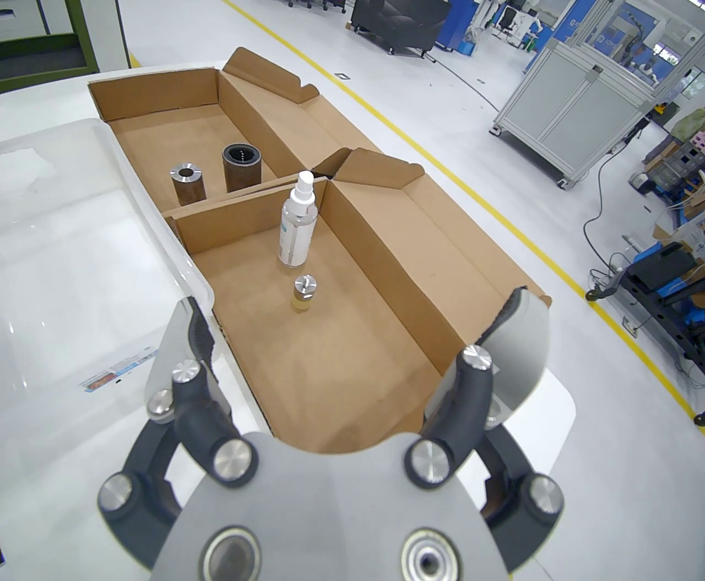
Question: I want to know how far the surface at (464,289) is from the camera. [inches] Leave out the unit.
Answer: 15.2

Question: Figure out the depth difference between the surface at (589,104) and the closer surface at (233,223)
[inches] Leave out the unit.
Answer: 64.6

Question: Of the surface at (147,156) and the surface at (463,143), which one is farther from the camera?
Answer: surface at (463,143)

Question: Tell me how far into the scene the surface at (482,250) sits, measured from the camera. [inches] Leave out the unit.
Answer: 18.9

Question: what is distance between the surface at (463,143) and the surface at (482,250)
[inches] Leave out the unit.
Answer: 88.8

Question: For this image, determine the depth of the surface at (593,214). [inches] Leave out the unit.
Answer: 88.9

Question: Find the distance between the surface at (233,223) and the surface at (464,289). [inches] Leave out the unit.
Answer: 13.3

